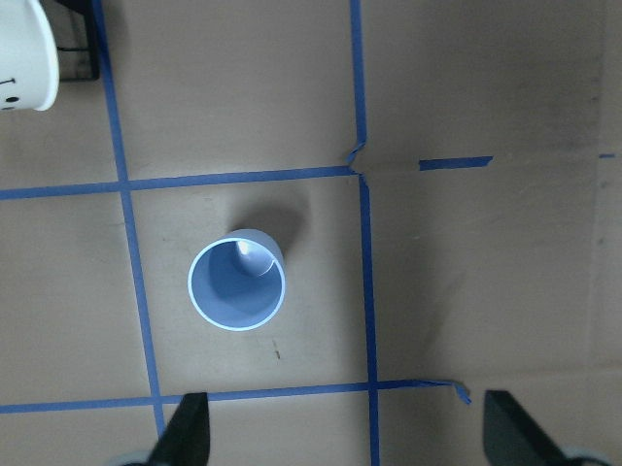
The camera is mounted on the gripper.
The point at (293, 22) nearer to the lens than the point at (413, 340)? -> Yes
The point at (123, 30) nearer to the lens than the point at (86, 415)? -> Yes
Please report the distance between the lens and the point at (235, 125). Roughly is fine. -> 0.44 meters
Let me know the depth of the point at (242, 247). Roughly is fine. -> 0.47 meters
